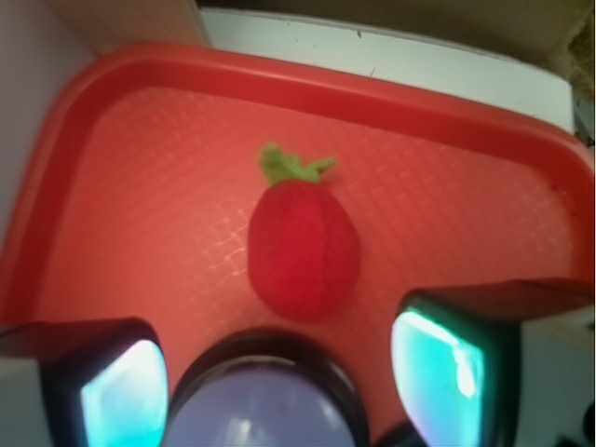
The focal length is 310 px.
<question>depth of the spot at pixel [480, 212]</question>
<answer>~15.1 centimeters</answer>
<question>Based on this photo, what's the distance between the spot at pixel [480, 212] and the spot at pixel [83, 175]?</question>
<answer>~21.1 centimeters</answer>
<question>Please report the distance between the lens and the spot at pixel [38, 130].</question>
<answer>~15.2 centimeters</answer>
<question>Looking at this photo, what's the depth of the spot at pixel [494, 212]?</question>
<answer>~15.0 centimeters</answer>
